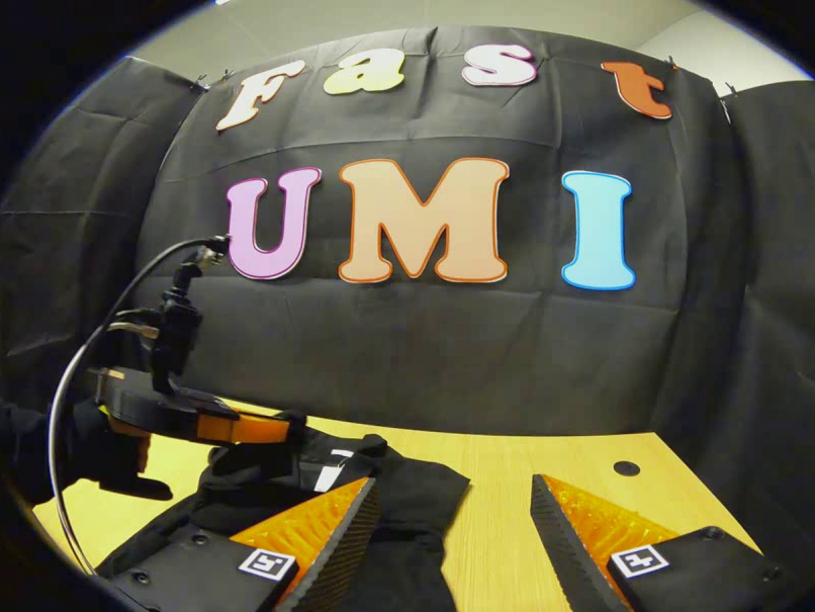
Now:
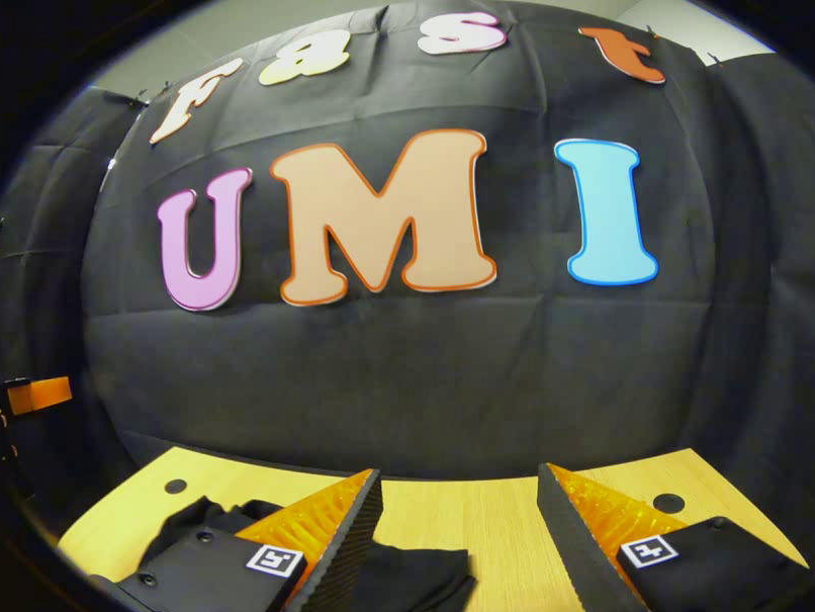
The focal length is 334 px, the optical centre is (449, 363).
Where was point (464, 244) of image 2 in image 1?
[484, 248]
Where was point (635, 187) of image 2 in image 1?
[624, 213]
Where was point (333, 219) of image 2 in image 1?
[386, 218]
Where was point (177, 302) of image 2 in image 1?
[239, 271]
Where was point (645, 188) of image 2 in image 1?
[634, 213]
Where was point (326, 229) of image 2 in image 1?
[380, 226]
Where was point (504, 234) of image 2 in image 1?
[515, 242]
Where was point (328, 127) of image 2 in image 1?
[385, 143]
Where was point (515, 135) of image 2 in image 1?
[533, 163]
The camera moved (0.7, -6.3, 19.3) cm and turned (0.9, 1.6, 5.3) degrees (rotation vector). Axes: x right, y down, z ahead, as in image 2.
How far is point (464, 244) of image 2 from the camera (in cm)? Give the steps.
Match in image 1: (484, 248)
Lens distortion: too large to triangulate
Depth ≈ 46.9 cm
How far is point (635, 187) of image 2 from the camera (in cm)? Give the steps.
Match in image 1: (624, 213)
Lens distortion: too large to triangulate
Depth ≈ 43.0 cm
